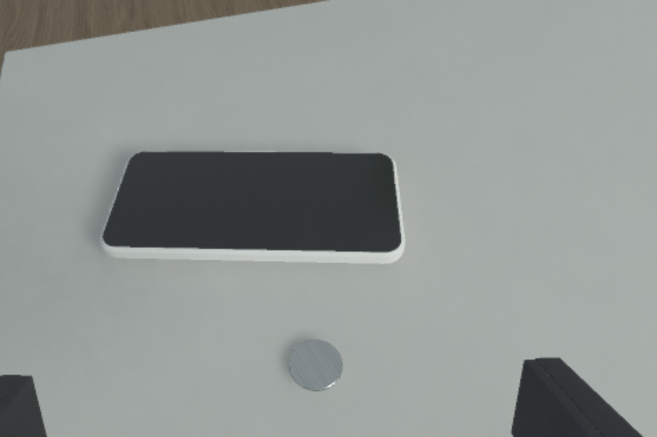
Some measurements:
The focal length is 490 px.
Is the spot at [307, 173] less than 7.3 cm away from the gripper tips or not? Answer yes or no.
no
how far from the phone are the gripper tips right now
~16 cm
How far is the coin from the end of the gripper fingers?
~10 cm
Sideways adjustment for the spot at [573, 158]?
right 17 cm
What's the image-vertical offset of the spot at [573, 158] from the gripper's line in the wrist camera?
up 2 cm
